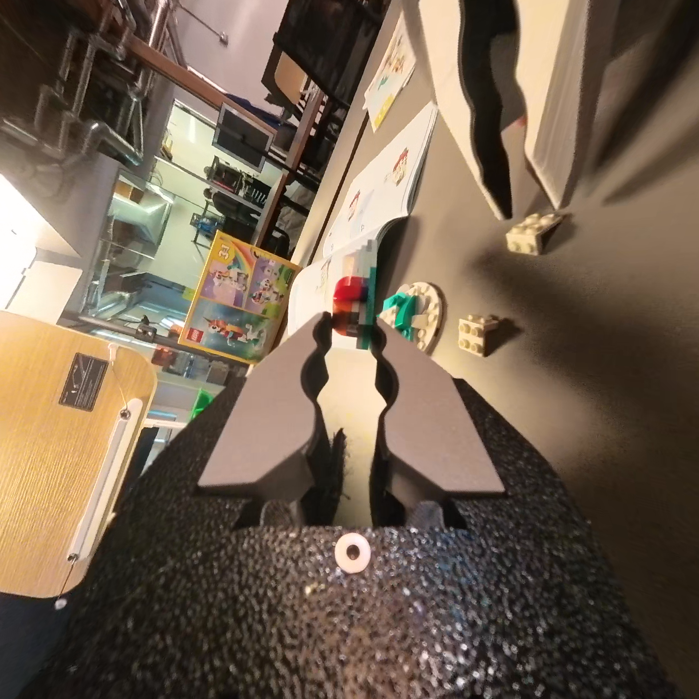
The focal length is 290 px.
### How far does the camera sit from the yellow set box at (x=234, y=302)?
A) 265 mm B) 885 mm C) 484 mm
C) 484 mm

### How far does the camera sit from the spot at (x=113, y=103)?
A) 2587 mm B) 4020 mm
B) 4020 mm

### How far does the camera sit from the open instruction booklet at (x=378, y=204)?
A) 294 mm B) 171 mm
A) 294 mm

